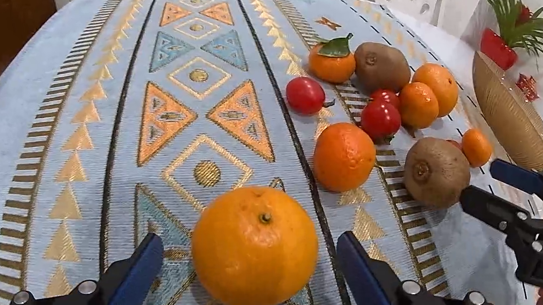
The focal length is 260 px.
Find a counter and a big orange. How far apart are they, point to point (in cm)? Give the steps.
Counter: at (40, 160), depth ~ 14.5 cm
Big orange: at (254, 247), depth ~ 9.0 cm
Difference across the image ~ 16.0 cm
Depth difference = 14.5 - 9.0 = 5.5 cm
Straight-line distance = sqrt(difference across the image**2 + depth difference**2) = sqrt(16.0**2 + 5.5**2) = 16.9 cm
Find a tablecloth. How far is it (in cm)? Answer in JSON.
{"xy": [40, 134], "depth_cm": 15.8}
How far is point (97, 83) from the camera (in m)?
0.196
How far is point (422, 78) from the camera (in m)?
0.209
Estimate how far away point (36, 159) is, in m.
0.145
